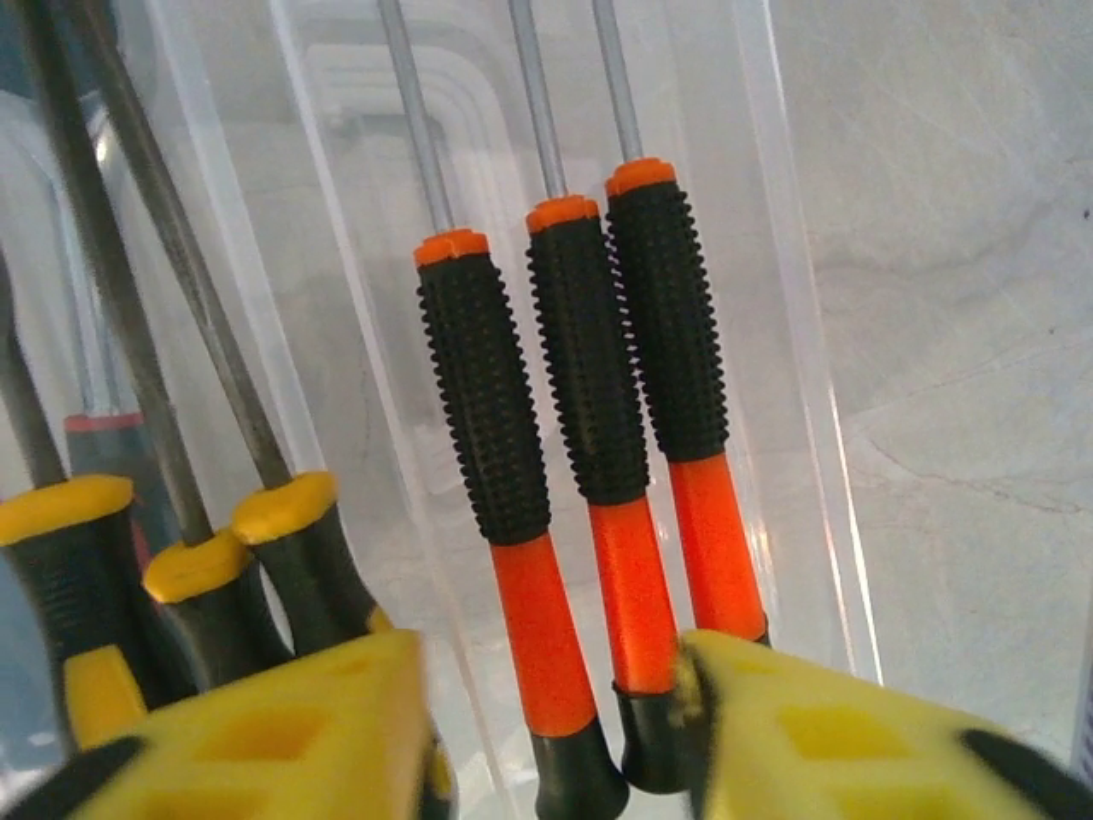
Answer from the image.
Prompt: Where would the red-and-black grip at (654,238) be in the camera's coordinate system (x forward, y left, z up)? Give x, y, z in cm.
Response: (10.0, -1.7, 2.6)

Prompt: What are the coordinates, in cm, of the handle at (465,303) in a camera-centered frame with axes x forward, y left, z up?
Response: (10.5, 1.1, 1.7)

